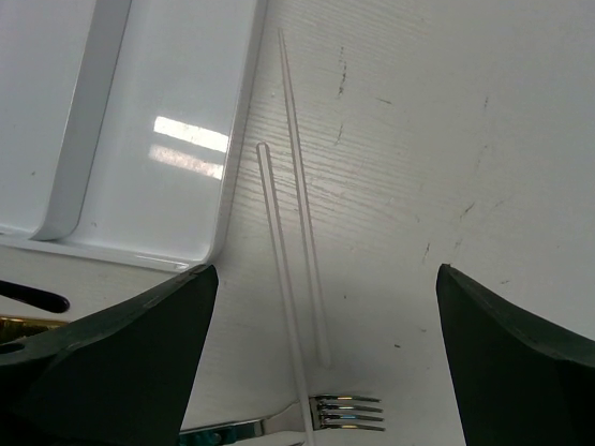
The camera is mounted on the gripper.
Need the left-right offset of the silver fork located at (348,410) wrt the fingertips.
Right by 10 mm.
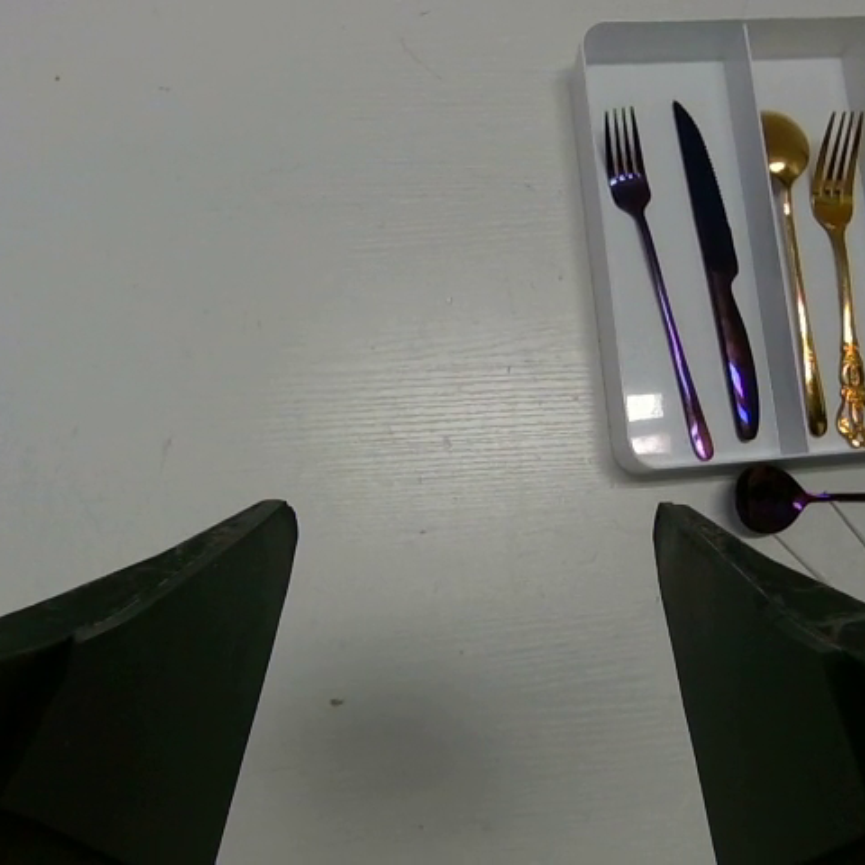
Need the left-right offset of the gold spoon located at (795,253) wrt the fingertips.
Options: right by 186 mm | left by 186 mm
right by 186 mm
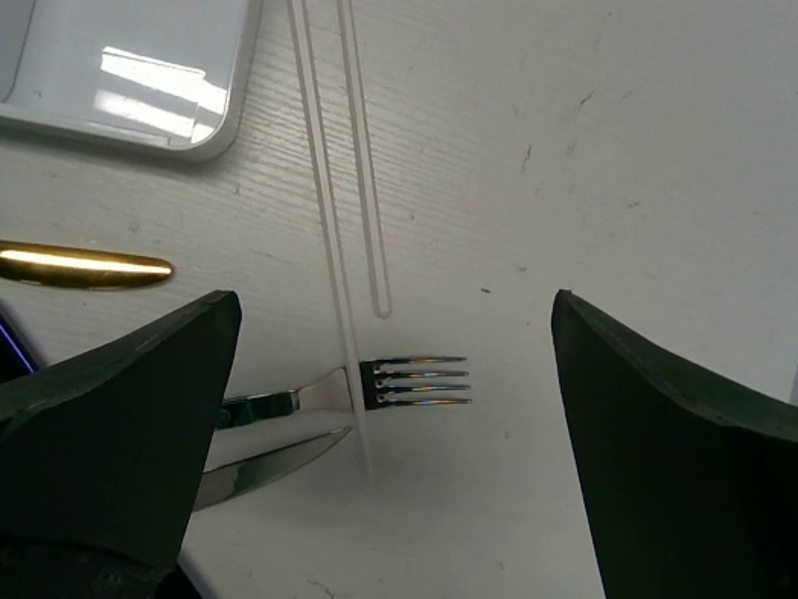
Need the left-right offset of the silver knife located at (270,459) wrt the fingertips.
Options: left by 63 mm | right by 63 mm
left by 63 mm
